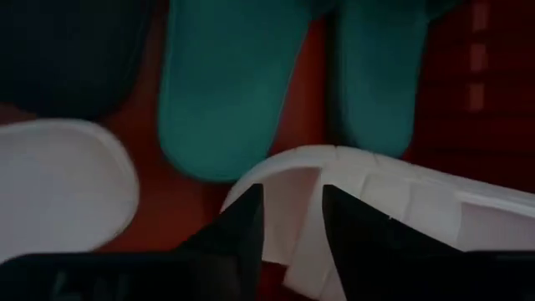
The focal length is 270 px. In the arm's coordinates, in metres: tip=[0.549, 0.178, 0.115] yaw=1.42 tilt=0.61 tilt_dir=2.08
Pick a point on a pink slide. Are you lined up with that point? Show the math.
Pink slide: at (292, 181)
Going straight down, the gripper lands at: (232, 184)
Gap right in the picture ≈ 0.017 m
Gap up in the picture ≈ 0.005 m
Picture right, in the arm's axes = (cos(yaw), sin(yaw)) = (cos(1.42), sin(1.42)) = (0.150, 0.989)
Picture up, in the arm's axes = (-sin(yaw), cos(yaw)) = (-0.989, 0.150)
Move = gap right × picture right + gap up × picture up = 0.017 × (0.150, 0.989) + 0.005 × (-0.989, 0.150) = (-0.002, 0.018) m
Target = tip + move = (0.549, 0.178) + (-0.002, 0.018) = (0.547, 0.196) m
Distance to move = √((-0.002)² + 0.018²) = 0.018 m
Lined up (within 0.02 m)? 0.018 < 0.02, so yes
